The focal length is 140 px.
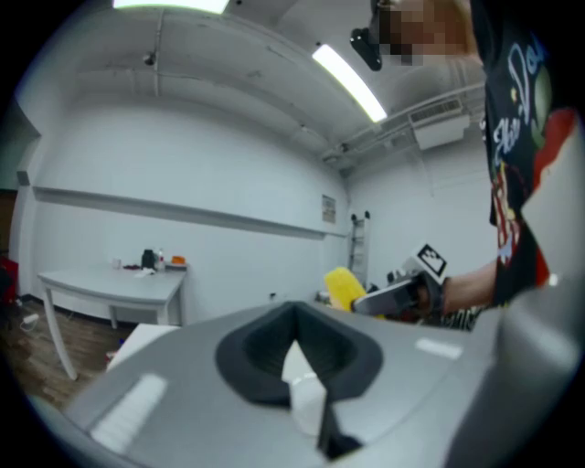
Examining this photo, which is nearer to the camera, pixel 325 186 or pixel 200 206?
pixel 200 206

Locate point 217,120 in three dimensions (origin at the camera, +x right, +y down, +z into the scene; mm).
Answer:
(-1123, -1667, 1529)

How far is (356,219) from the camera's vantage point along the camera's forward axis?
2.99 meters

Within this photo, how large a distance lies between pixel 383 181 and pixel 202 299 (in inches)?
149.81

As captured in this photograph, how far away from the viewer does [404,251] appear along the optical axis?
2133mm

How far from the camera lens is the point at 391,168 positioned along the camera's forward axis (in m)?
2.44

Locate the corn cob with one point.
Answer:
(345, 287)

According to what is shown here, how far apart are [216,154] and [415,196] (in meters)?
3.37

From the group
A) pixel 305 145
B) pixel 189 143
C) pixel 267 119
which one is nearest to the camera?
pixel 189 143

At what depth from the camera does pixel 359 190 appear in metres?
3.05

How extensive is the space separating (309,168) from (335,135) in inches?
34.89

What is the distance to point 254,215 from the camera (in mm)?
1834

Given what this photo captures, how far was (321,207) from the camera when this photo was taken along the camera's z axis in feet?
8.80

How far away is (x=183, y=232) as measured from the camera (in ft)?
4.43

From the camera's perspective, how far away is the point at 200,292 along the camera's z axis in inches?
55.08

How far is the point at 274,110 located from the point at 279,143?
0.56m

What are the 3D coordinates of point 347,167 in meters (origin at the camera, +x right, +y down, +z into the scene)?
(1.358, -1.654, 3.142)

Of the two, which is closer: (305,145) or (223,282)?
(223,282)
